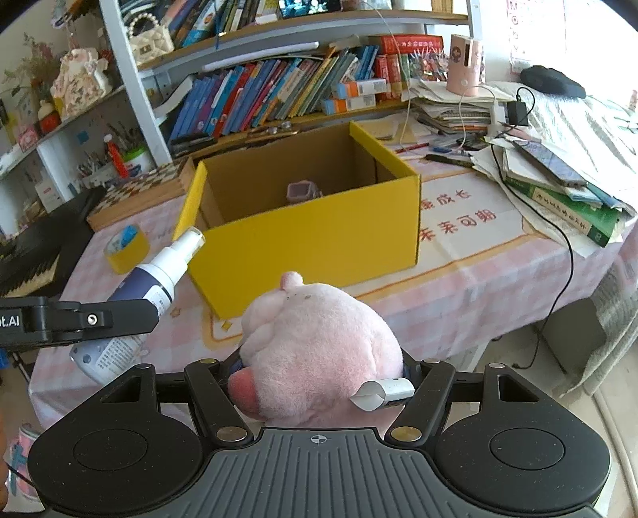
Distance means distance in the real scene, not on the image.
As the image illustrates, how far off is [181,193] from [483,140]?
700 millimetres

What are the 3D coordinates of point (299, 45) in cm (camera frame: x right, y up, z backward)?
(-5.5, 60.7, -61.1)

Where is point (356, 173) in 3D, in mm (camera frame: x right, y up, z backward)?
(58, 165, -463)

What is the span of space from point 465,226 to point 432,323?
15.0 cm

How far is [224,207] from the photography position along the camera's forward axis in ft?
1.503

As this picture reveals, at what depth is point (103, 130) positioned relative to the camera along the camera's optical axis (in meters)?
0.763

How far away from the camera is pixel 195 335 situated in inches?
12.65

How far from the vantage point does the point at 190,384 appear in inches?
2.96

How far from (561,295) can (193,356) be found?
540 millimetres

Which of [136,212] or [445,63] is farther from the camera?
[445,63]

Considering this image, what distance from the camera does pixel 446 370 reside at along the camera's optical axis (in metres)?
0.085

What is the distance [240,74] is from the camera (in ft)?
2.119

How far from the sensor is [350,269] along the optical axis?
31.6 centimetres

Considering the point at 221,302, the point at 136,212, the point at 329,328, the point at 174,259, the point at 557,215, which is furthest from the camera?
the point at 136,212

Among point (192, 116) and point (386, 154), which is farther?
point (192, 116)

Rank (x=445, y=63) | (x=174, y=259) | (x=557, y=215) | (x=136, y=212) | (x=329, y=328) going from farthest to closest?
(x=445, y=63), (x=136, y=212), (x=557, y=215), (x=174, y=259), (x=329, y=328)

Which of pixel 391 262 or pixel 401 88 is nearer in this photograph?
pixel 391 262

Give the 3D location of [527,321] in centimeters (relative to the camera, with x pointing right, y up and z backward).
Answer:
(34.7, -7.7, -40.9)

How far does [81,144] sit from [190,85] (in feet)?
1.928

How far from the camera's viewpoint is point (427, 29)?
756 mm

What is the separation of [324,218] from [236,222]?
7.8 centimetres

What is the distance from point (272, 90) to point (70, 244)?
2.179 ft

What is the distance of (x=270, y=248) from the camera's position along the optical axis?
0.907ft
